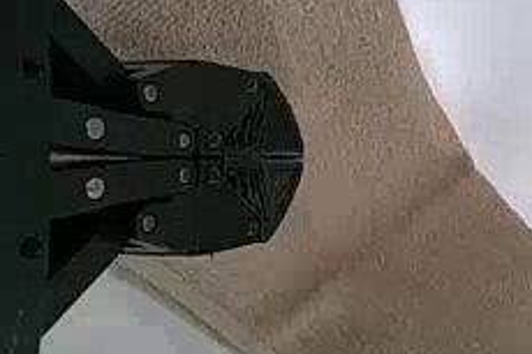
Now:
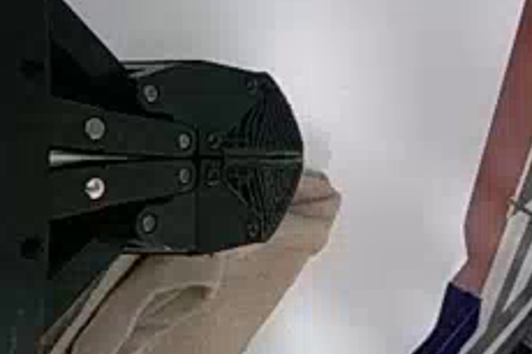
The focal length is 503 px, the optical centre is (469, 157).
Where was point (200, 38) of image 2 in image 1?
out of view
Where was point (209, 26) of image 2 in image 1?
out of view
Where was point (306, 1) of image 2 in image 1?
out of view
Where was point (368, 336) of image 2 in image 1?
out of view
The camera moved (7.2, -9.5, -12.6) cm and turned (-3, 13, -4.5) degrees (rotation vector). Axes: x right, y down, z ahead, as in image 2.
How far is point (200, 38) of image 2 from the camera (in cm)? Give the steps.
In image 1: out of view, so can't triangulate
Depth by eye ≈ 29.5 cm
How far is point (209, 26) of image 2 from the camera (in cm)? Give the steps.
In image 1: out of view, so can't triangulate
Depth by eye ≈ 29.6 cm
